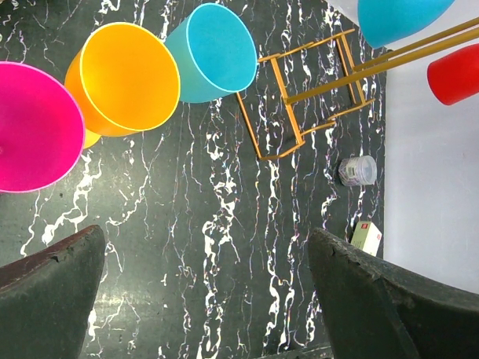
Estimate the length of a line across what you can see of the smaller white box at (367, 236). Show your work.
True size ≈ 5.6 cm
Edges: (354, 232), (379, 241)
Size in pixels = √((379 − 354)² + (241 − 232)²) = 27 px
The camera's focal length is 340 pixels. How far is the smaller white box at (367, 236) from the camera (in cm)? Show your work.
Distance = focal length × true size ÷ size in pixels = 340 × 5.6 ÷ 27 = 70.5 cm
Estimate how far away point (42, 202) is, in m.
0.369
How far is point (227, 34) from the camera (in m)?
0.343
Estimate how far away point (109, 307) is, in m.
0.409
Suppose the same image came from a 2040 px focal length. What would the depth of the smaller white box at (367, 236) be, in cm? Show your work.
Distance = focal length × true size ÷ size in pixels = 2040 × 5.6 ÷ 27 = 423.1 cm
